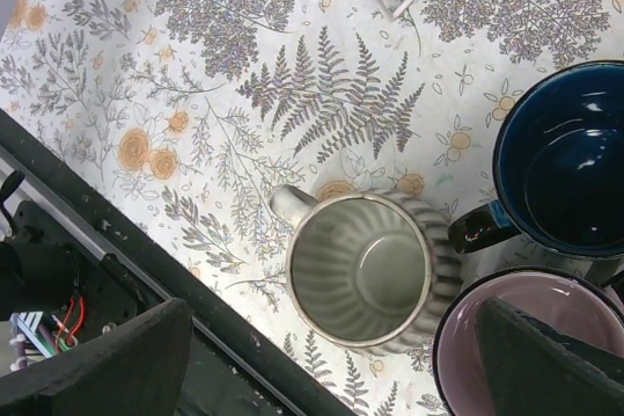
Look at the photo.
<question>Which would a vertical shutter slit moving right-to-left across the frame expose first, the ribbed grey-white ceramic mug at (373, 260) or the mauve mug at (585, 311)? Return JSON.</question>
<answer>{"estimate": "the mauve mug"}</answer>
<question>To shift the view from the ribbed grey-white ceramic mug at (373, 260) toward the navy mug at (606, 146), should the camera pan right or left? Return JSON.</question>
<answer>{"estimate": "right"}</answer>
